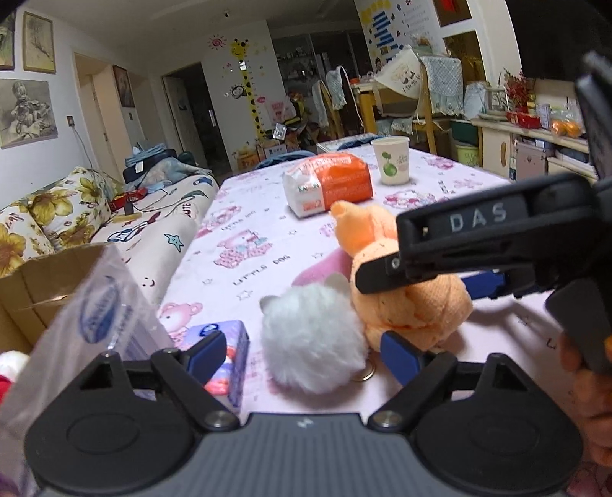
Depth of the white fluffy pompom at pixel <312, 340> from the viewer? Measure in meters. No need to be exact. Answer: around 0.14 m
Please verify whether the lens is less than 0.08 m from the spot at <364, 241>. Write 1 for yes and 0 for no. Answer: 0
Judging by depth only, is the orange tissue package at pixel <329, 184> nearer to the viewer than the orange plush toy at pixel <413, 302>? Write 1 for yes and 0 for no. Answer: 0
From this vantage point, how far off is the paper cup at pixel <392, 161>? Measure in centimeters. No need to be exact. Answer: around 41 cm
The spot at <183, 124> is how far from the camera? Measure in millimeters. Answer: around 3389 mm
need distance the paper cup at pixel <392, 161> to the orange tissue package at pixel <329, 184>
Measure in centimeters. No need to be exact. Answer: around 13 cm
